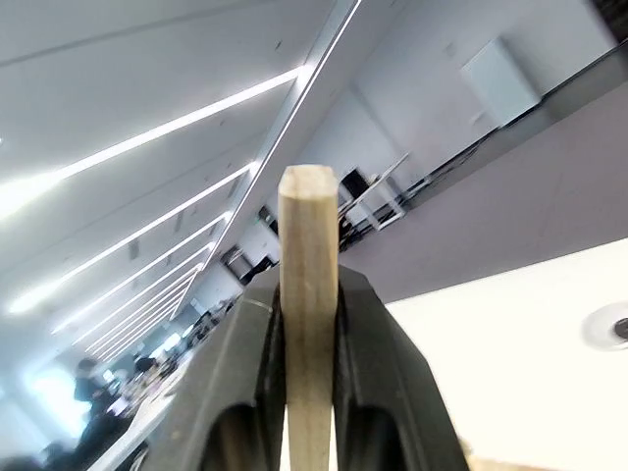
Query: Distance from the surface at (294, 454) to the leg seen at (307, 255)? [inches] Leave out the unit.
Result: 2.4
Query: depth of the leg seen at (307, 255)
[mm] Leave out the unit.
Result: 63
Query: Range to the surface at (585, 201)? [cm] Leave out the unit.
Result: 141.6
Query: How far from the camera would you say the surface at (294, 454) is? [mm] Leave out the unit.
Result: 86
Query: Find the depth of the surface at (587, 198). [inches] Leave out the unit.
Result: 56.0
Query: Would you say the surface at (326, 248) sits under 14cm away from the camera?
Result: yes
